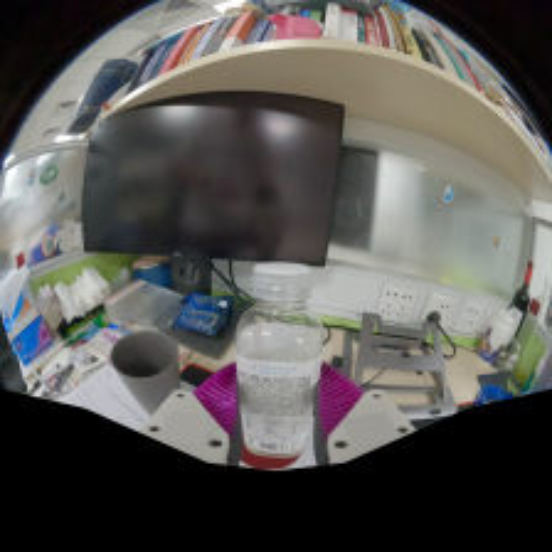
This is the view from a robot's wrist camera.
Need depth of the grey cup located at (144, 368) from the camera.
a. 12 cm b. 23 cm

b.

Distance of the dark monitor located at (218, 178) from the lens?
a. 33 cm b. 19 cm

a.

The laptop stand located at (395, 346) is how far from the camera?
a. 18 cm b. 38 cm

b.

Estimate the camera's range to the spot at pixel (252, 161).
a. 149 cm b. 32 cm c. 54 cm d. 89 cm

b.

